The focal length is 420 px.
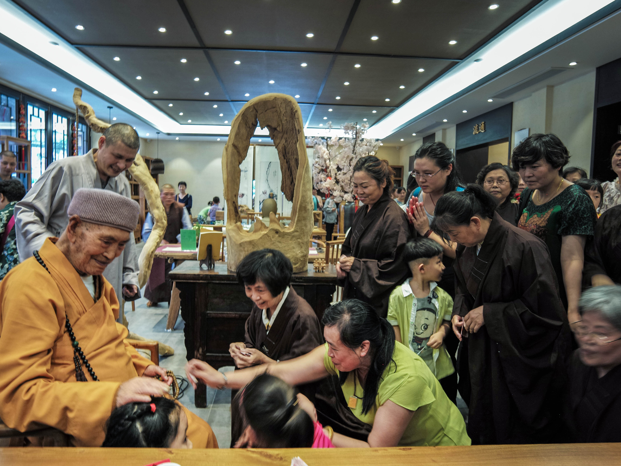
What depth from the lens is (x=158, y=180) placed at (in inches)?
568

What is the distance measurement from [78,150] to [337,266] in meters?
10.1

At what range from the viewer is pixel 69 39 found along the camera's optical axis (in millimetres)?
5331

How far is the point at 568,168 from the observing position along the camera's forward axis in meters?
4.78

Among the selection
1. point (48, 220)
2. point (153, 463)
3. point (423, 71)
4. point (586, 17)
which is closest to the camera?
point (153, 463)

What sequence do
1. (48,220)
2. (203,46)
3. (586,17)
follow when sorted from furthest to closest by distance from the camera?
(203,46), (586,17), (48,220)

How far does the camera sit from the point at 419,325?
2246mm

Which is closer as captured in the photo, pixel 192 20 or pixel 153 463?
pixel 153 463

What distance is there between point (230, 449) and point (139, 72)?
7.11 meters

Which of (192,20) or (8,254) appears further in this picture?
(192,20)

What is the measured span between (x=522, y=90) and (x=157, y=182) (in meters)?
11.4

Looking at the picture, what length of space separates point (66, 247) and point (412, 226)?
1.79 meters

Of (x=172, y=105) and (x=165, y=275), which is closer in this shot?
(x=165, y=275)

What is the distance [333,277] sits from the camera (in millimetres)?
2582

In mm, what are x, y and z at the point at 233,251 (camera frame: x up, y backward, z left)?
(-118, -2596, 484)

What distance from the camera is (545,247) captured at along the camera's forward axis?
5.48 feet

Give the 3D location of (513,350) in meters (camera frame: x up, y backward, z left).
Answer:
(-0.44, -1.61, -0.76)

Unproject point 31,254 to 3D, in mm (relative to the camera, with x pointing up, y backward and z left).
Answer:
(-101, -1902, 1309)

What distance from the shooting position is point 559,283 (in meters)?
2.03

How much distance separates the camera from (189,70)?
668 cm

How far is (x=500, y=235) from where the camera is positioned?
1659 mm

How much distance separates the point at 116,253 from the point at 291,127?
1608 mm

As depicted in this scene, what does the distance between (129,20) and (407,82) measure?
4.64 m
